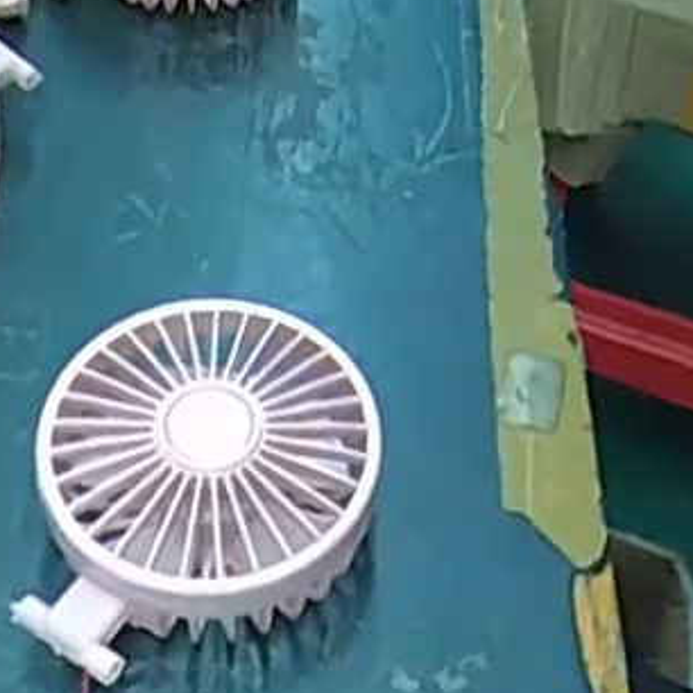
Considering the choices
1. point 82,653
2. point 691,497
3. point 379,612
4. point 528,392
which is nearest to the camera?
point 82,653

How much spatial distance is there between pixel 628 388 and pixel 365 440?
0.87 metres

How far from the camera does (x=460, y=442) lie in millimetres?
400

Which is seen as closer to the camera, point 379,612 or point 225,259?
point 379,612

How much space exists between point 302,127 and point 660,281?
34.85 inches

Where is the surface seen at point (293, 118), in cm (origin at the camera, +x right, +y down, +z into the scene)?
(-1.9, -8.2, 48.0)

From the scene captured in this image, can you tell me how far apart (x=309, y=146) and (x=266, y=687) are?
0.20 meters

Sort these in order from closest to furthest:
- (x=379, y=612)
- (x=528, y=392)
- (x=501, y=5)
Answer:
1. (x=379, y=612)
2. (x=528, y=392)
3. (x=501, y=5)

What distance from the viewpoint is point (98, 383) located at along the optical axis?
355 mm

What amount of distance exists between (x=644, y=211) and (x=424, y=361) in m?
0.90

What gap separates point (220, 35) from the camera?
505mm

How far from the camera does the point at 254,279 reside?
0.43 meters

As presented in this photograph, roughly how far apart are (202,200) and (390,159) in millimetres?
68

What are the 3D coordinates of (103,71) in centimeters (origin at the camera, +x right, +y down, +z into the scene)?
(-9.0, -10.2, 49.0)

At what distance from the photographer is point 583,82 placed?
938mm

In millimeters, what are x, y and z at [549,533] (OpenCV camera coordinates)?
(57, 52, 385)

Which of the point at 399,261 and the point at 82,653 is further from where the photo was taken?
the point at 399,261

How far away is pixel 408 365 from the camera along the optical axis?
41.8 centimetres

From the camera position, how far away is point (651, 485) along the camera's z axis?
125.2 centimetres

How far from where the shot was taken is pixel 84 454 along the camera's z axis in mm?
343

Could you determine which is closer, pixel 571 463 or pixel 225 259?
pixel 571 463

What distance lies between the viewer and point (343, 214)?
1.493 ft
